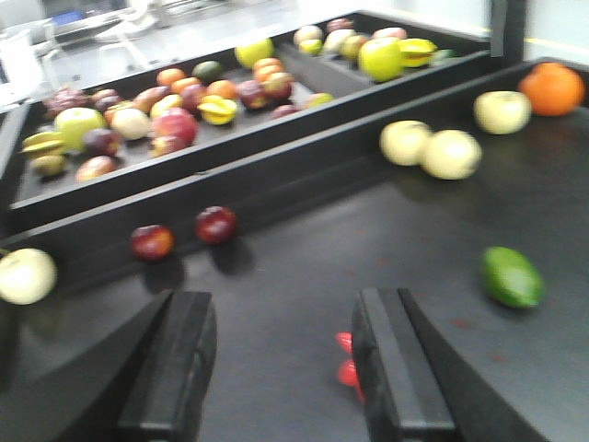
depth to pixel (528, 340)	49cm
pixel (54, 272) depth (from camera)	73cm
3D distance between pixel (54, 272) and pixel (235, 195)	32cm
Distance (pixel (73, 241), pixel (316, 195))	42cm
